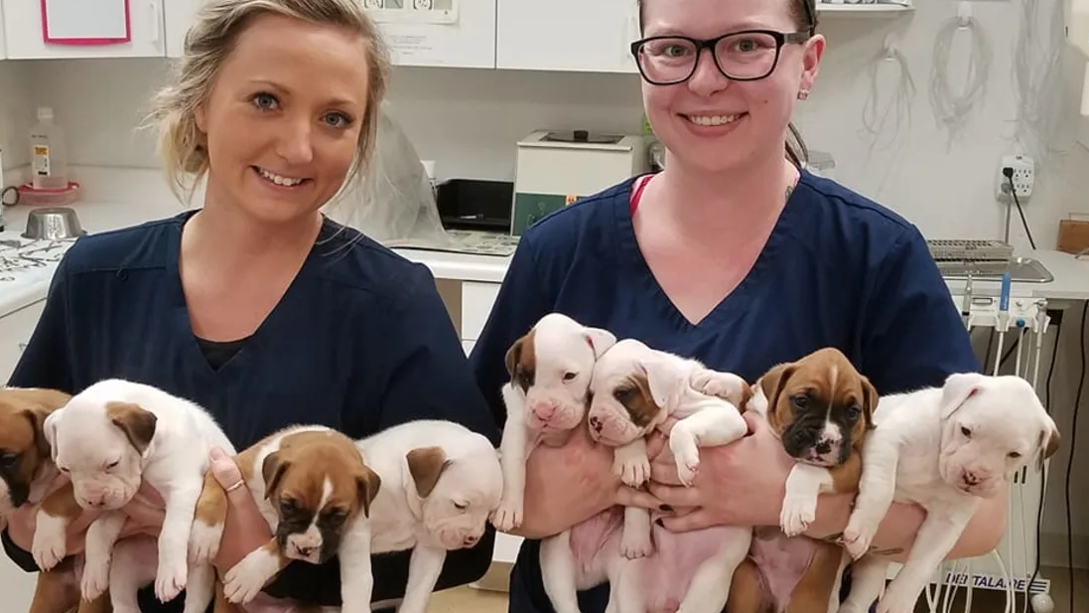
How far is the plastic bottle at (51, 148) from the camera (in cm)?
368.8
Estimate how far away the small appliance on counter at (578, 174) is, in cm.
310.9
